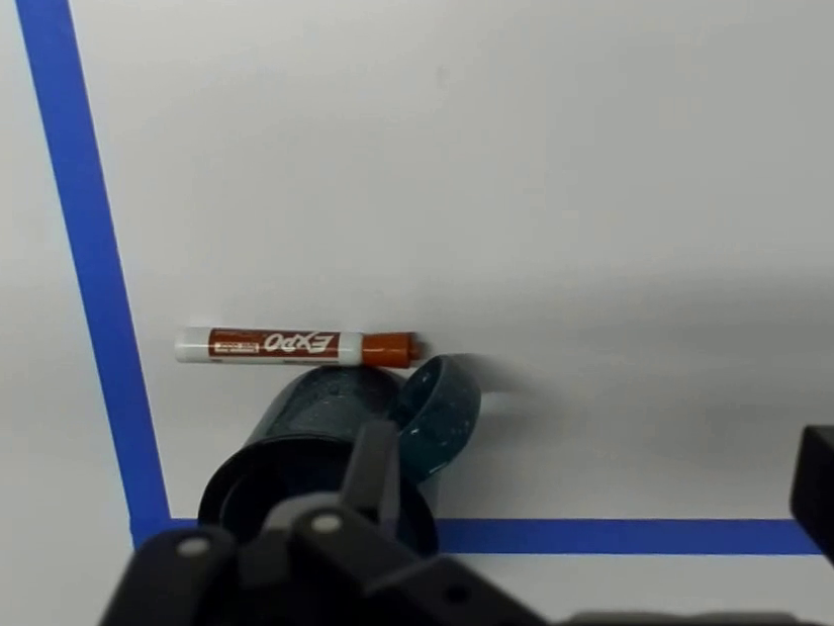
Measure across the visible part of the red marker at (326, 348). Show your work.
Real size ≈ 12.6 cm
Endpoints: (175, 345), (418, 350)
Apparent size = √((418 - 175)² + (350 - 345)²) = 243 px
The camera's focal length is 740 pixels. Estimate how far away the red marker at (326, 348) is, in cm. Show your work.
Depth = focal length · real size / apparent size = 740 · 12.6 / 243 = 38.4 cm
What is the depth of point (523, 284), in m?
0.363
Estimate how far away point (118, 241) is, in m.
0.364
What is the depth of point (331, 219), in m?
0.355
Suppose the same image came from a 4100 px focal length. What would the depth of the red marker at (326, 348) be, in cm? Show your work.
Depth = focal length · real size / apparent size = 4100 · 12.6 / 243 = 212.6 cm
